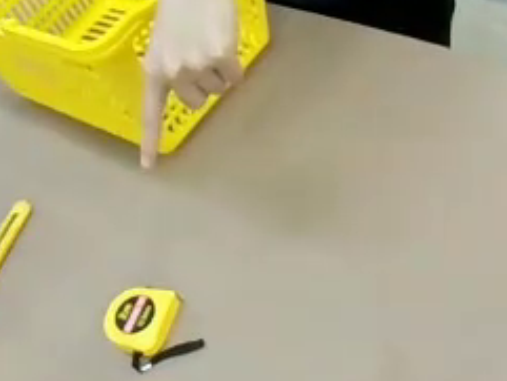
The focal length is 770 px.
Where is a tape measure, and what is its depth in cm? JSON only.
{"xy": [139, 321], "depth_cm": 66.2}
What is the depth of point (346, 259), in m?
0.645
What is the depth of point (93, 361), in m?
0.677
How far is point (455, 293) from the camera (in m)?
0.587
